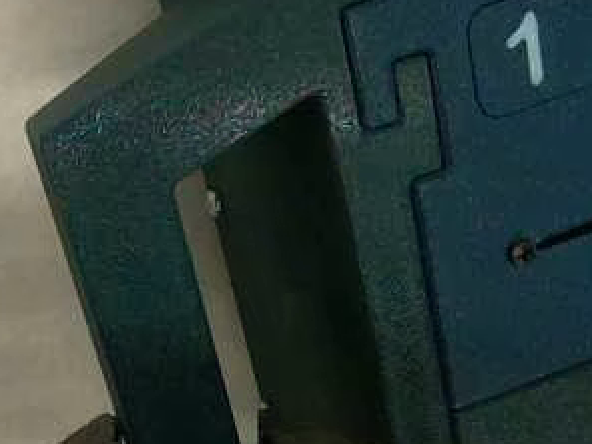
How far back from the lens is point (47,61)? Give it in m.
I'd estimate 0.184 metres.

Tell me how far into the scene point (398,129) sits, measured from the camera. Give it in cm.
12.2 centimetres or so.

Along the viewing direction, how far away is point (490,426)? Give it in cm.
The depth is 13.9 centimetres.

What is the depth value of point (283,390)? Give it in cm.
Roughly 16.5 centimetres from the viewpoint.

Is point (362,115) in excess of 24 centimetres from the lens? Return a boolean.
False

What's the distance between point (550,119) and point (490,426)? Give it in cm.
Estimated: 4.7 centimetres.

